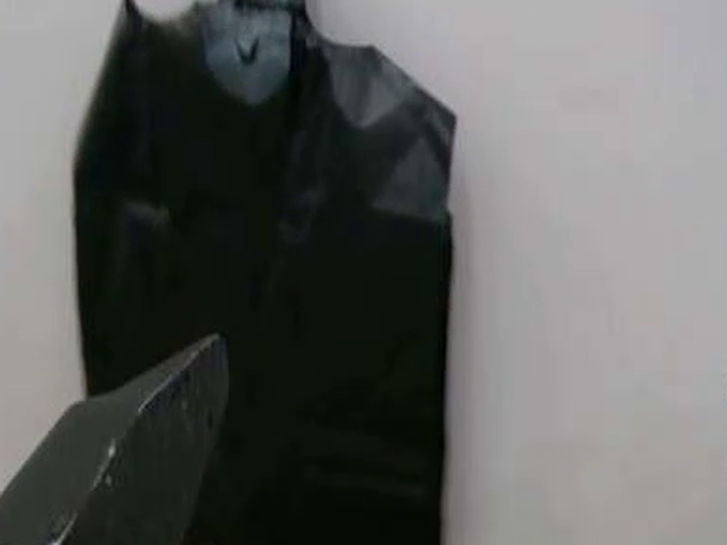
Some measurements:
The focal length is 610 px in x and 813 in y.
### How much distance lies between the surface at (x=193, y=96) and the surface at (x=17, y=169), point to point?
22.1 centimetres

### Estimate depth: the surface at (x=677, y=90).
42.3 centimetres

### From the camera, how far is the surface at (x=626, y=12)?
42.5 centimetres

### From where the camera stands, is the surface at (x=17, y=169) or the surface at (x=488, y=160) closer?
the surface at (x=488, y=160)

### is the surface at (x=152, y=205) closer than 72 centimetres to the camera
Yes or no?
yes

